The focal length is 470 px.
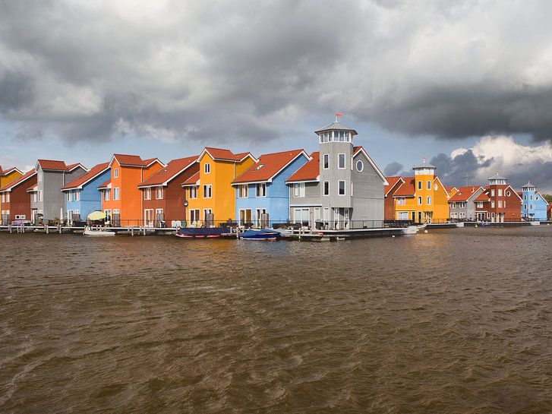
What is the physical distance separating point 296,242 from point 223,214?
52.4ft

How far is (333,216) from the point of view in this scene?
172 ft

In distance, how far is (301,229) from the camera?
4773 cm

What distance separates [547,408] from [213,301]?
35.2 feet

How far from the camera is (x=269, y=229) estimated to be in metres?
47.8

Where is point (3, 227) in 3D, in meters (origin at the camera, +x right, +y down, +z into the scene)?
(-41.95, 3.15, 72.22)

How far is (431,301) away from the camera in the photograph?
651 inches

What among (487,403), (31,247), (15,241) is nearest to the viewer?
(487,403)

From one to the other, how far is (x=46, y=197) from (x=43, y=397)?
7615 cm

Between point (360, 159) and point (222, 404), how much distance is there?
49.2m

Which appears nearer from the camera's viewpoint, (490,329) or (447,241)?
(490,329)

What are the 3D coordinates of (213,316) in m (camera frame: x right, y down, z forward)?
(-1.89, 3.33, 14.23)

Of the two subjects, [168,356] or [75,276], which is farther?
[75,276]

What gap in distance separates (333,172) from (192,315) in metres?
39.3

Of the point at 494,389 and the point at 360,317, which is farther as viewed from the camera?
the point at 360,317

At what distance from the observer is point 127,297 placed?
1708 centimetres

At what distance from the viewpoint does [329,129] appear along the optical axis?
5152 cm

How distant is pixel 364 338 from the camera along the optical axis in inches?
472

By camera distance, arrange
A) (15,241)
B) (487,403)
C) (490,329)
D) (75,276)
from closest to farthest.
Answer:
1. (487,403)
2. (490,329)
3. (75,276)
4. (15,241)

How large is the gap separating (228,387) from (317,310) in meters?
6.57

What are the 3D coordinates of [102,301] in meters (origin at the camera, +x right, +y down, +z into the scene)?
(-6.08, 3.30, 16.39)

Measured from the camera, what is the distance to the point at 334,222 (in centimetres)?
5070

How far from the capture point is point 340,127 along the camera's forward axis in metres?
51.5
